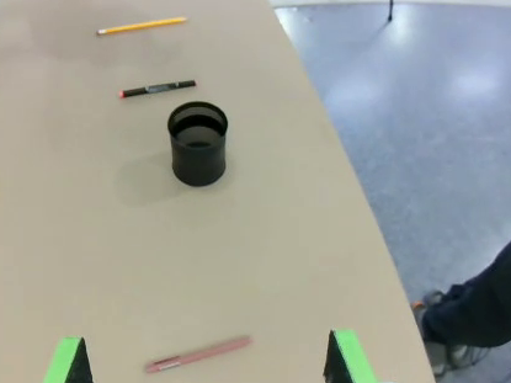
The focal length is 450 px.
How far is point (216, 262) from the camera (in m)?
0.610
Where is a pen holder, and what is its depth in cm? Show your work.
Pixel: (196, 123)
Opposite edges: (197, 101), (197, 186)
Size in the image = 186 - 101 = 85 px
Actual size ≈ 12.4 cm
Depth = focal length * actual size / size in the image = 450 * 12.4 / 85 = 65.6 cm
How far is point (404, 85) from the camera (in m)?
2.041
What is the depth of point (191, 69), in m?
0.775
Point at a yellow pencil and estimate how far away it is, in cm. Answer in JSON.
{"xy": [169, 21], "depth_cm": 83.6}
